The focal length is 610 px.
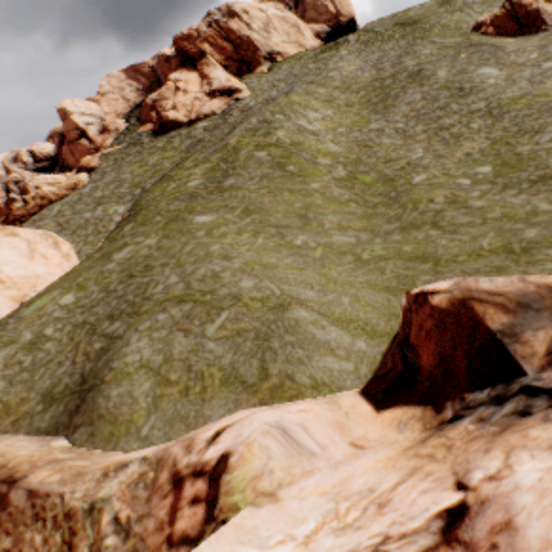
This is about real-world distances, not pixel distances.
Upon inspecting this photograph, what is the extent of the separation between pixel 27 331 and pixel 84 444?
35.5 ft

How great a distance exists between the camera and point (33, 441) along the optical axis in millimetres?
17488

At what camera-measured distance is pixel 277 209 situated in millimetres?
30111

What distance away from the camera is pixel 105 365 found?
66.2 feet

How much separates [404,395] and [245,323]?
652 cm

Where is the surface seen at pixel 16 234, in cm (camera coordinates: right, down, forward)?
(-1409, -257, 3487)

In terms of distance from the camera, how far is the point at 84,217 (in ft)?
192

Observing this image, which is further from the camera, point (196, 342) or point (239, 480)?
point (196, 342)

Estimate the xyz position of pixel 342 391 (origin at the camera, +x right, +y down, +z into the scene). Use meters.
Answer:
(1.77, 2.85, 16.10)

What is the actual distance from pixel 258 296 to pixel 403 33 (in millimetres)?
60076

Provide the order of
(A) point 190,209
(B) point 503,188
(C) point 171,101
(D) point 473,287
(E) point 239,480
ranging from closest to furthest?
(E) point 239,480
(D) point 473,287
(B) point 503,188
(A) point 190,209
(C) point 171,101

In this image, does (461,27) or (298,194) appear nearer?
(298,194)

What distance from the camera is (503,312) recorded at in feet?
41.4

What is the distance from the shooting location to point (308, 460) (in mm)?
12189

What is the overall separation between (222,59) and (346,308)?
6534 cm

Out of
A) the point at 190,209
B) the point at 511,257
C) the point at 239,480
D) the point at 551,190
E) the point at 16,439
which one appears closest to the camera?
the point at 239,480

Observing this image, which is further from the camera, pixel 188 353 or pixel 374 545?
pixel 188 353

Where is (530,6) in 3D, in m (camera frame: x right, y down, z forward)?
(25.10, -26.57, 54.60)

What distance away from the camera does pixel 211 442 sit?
13.2 meters

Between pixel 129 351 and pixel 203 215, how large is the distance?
1231cm

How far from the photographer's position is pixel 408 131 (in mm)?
40177

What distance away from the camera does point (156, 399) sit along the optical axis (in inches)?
691

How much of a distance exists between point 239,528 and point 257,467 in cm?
181
